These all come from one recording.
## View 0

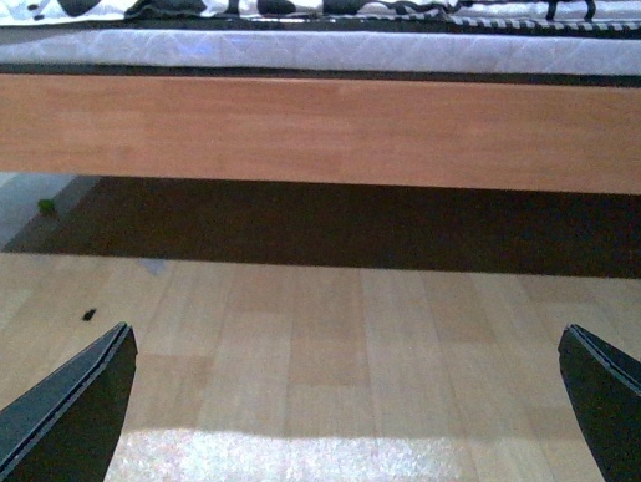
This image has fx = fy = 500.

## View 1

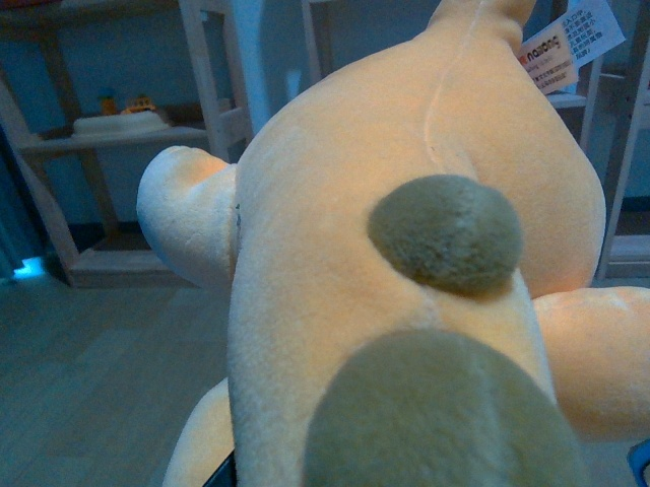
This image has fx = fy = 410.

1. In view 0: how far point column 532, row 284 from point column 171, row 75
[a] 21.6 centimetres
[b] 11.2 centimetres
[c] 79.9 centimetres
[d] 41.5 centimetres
c
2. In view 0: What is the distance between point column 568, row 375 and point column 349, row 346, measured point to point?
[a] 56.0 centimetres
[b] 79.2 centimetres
b
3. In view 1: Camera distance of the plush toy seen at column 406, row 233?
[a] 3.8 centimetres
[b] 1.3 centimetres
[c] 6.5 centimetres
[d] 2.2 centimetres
c
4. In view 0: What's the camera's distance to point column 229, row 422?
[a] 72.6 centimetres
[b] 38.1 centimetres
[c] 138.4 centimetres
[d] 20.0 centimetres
a
